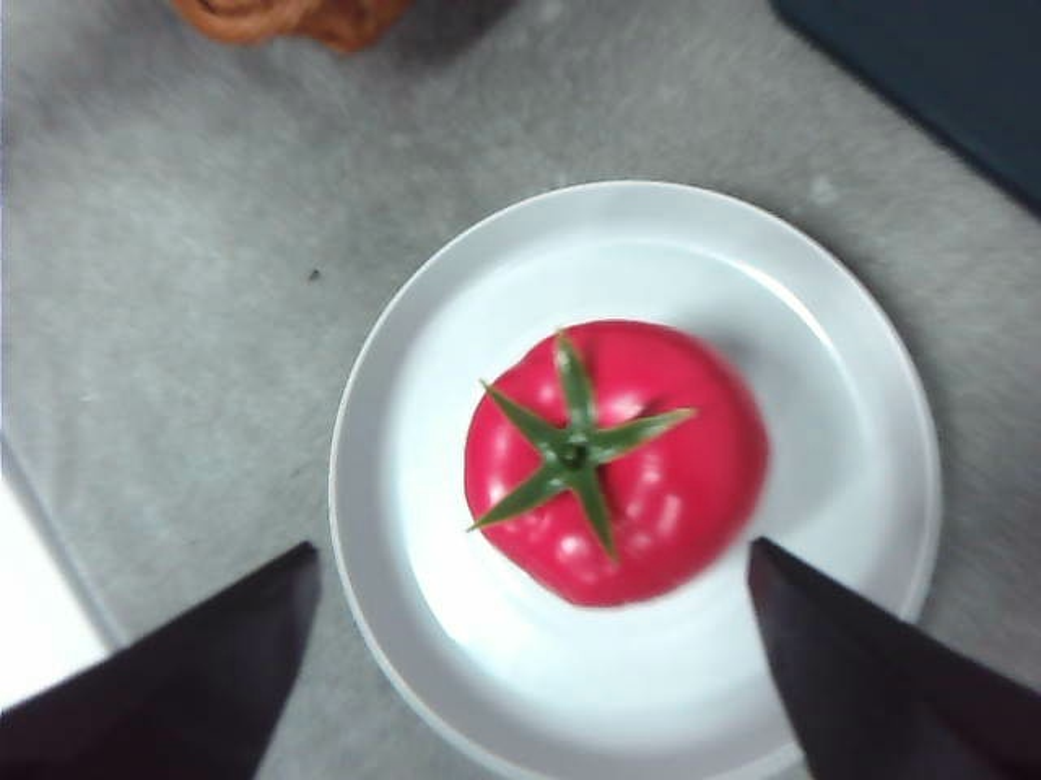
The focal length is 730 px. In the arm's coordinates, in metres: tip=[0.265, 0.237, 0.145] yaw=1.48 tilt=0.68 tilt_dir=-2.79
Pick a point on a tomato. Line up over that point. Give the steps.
Tomato: at (614, 460)
Spot straight below the gripper: (617, 565)
Offset right in the picture ≈ 0.001 m
Offset up in the picture ≈ 0.025 m
Picture right, in the arm's axes = (cos(yaw), sin(yaw)) = (cos(1.48), sin(1.48)) = (0.091, 0.996)
Picture up, in the arm's axes = (-sin(yaw), cos(yaw)) = (-0.996, 0.091)
Move = offset right * picture right + offset up * picture up = 0.001 * (0.091, 0.996) + 0.025 * (-0.996, 0.091) = (-0.025, 0.003) m
New position = tip + move = (0.265, 0.237) + (-0.025, 0.003) = (0.240, 0.240) m
Length of the move = sqrt((-0.025)^2 + 0.003^2) = 0.025 m
Lined up to begin with (within 0.02 m)? 0.025 >= 0.02, so no
